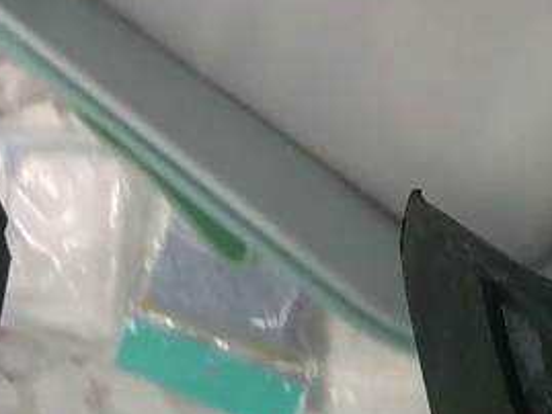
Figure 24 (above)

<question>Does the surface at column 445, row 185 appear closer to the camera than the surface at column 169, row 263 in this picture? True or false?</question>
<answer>true</answer>
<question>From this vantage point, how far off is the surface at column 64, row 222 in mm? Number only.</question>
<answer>361</answer>
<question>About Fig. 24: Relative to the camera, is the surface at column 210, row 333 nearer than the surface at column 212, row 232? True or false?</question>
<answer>false</answer>
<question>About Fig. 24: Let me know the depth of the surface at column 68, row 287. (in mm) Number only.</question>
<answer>363</answer>
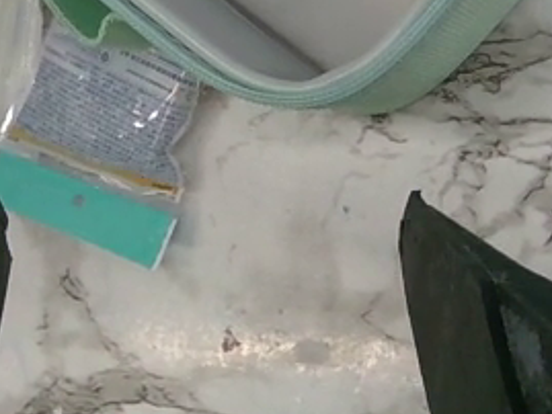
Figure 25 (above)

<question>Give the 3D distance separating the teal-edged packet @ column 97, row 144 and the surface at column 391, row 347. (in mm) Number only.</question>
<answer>122</answer>
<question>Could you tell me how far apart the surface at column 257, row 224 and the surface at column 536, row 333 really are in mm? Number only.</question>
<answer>198</answer>
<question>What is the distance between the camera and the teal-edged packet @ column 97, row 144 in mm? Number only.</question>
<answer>284</answer>
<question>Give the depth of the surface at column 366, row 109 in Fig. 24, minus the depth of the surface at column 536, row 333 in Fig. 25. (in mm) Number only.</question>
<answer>199</answer>
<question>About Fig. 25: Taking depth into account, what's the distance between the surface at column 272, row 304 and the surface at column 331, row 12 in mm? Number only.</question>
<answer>102</answer>
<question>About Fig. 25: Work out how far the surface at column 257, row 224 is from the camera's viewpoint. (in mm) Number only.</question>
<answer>285</answer>
